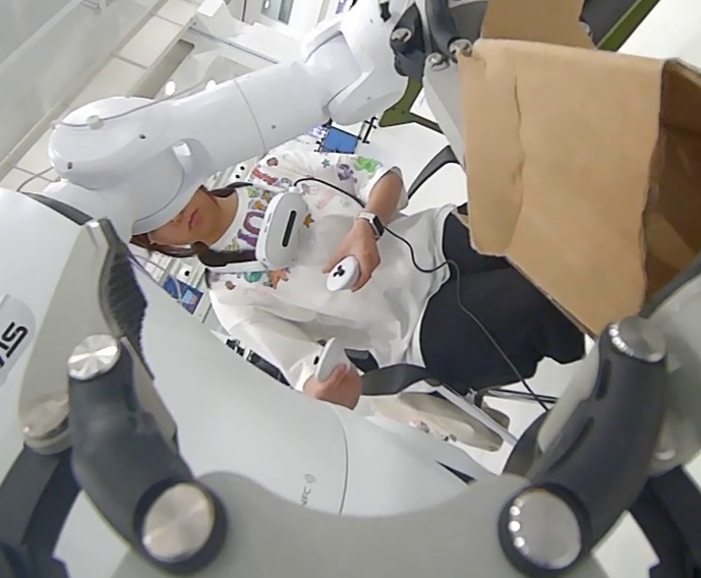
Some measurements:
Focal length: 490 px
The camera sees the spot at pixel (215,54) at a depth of 5.312 m.
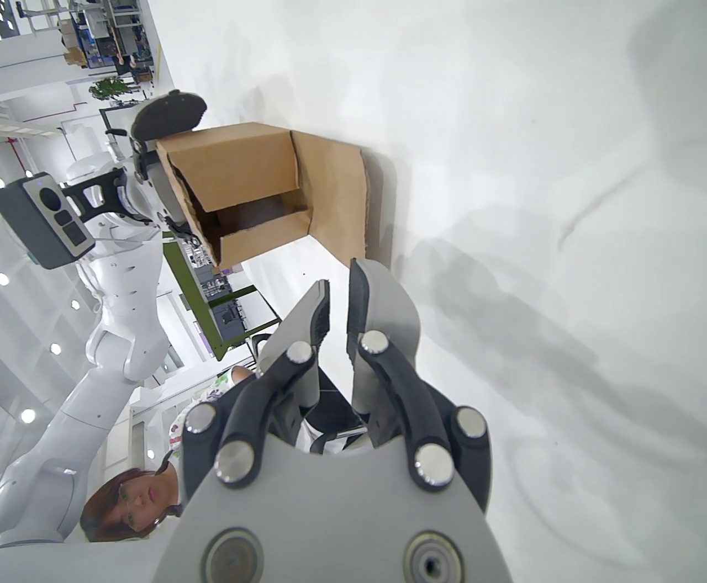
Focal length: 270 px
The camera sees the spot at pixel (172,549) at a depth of 0.042 m.
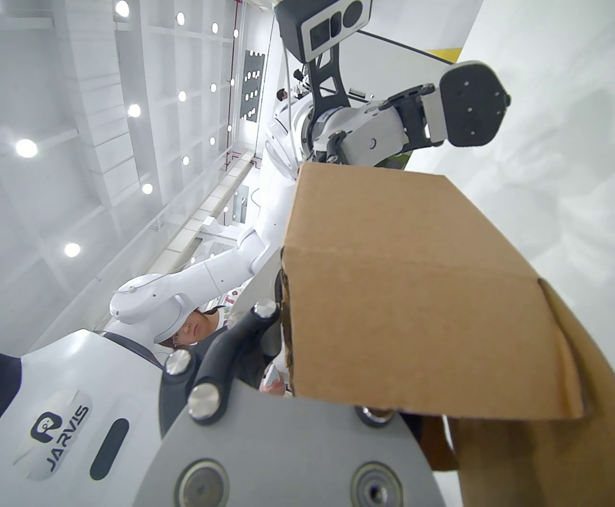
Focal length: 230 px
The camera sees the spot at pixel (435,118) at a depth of 0.167 m.
